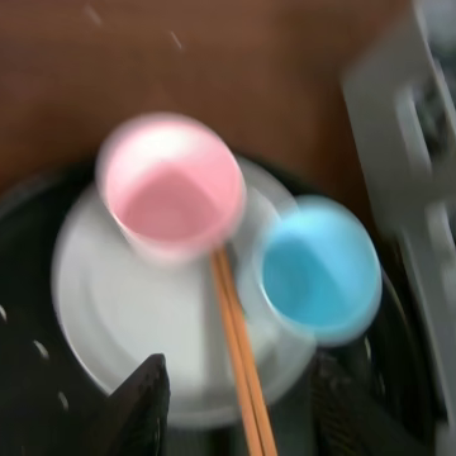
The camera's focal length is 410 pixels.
gripper pushed 7 cm where it points... still short of the cup at 310,279?
Yes.
Measure the sideways offset of the cup at 310,279 from the jaws. (in cm)
Maybe 4.6 cm right.
